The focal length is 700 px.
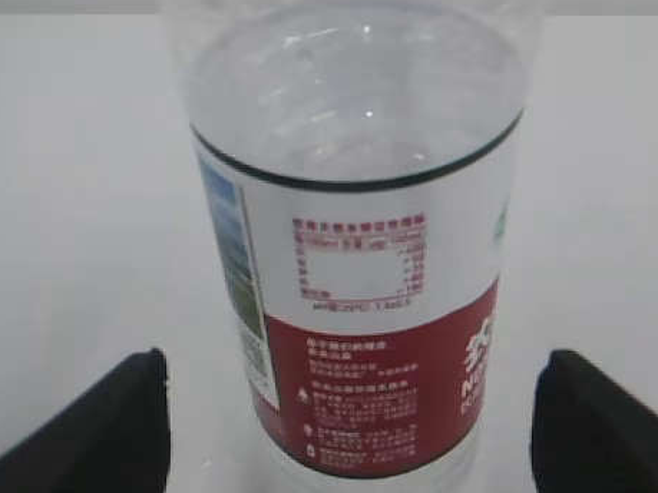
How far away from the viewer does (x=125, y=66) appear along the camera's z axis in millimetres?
385

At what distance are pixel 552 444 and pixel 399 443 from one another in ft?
0.191

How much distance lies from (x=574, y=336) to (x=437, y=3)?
0.810 feet

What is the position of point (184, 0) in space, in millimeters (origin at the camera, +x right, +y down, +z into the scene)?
(-88, -149, 428)

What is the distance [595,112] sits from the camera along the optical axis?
13.08 inches

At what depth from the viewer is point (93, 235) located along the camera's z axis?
0.290m

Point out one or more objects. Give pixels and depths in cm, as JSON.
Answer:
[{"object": "bottle", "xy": [356, 271], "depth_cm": 12.4}]

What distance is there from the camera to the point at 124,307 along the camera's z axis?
0.858ft

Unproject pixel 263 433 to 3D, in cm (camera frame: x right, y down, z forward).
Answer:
(-2.0, 5.8, 22.1)

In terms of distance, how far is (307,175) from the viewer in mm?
114

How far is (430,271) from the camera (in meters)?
0.127

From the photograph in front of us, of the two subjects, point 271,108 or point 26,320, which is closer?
point 271,108

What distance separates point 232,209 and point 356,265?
0.024 metres

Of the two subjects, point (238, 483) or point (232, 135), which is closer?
point (232, 135)

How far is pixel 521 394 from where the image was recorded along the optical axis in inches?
8.84

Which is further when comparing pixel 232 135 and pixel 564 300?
pixel 564 300

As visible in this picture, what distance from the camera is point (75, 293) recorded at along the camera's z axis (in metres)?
0.268

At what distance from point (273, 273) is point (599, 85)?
0.277 meters
